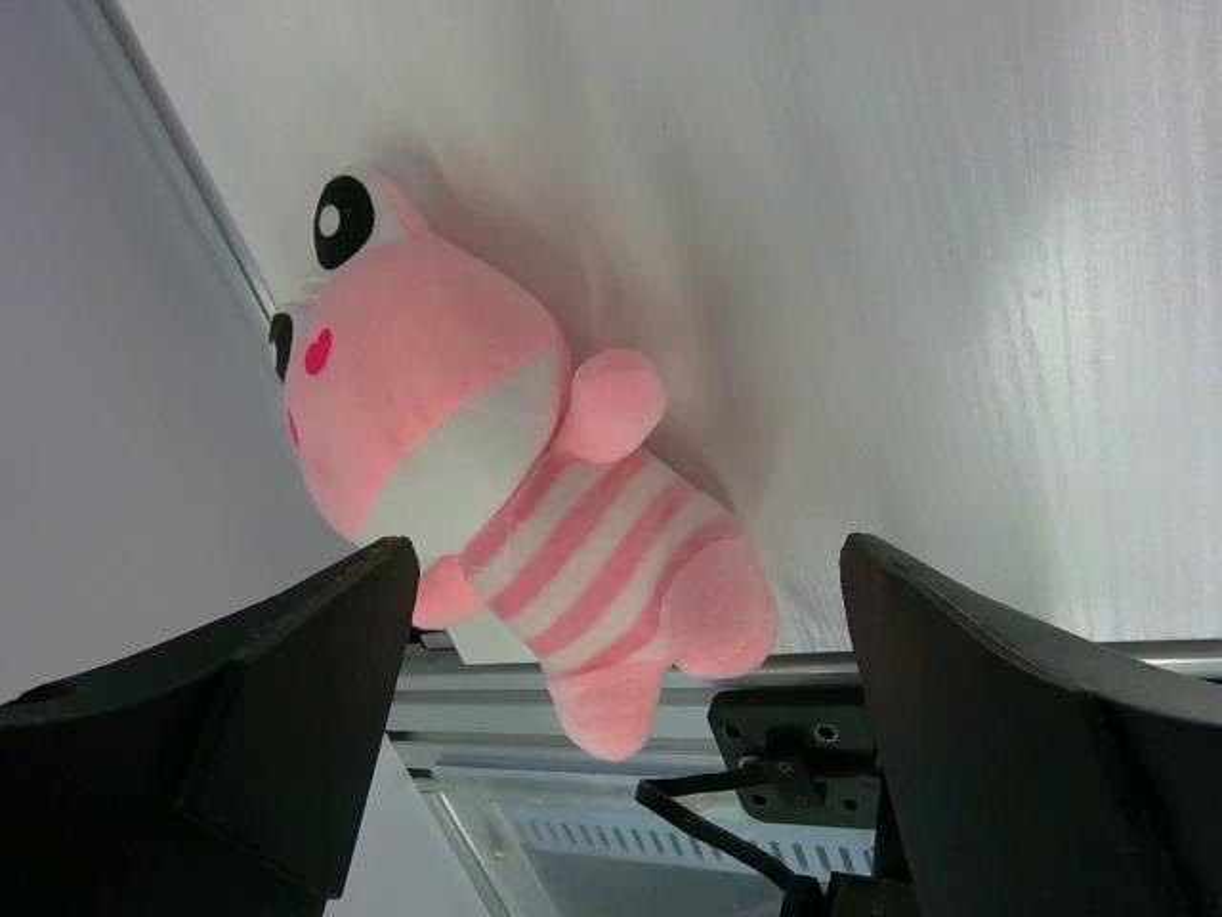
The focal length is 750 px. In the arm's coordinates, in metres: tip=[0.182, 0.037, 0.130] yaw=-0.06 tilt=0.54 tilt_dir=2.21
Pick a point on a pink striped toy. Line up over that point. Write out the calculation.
Pink striped toy: at (447, 428)
Spot straight below the gripper: (758, 368)
Gap right in the image ≈ -0.069 m
Gap up in the image ≈ 0.000 m
Image right, in the arm's axes = (cos(yaw), sin(yaw)) = (cos(-0.06), sin(-0.06)) = (0.998, -0.060)
Image up, in the arm's axes = (-sin(yaw), cos(yaw)) = (0.060, 0.998)
Move = gap right × image right + gap up × image up = -0.069 × (0.998, -0.060) + 0.000 × (0.060, 0.998) = (-0.069, 0.004) m
Goal = tip + move = (0.182, 0.037) + (-0.069, 0.004) = (0.113, 0.041) m
Length of the move = √((-0.069)² + 0.004²) = 0.069 m
Lined up before the move (within 0.02 m)? 0.069 ≥ 0.02, so no
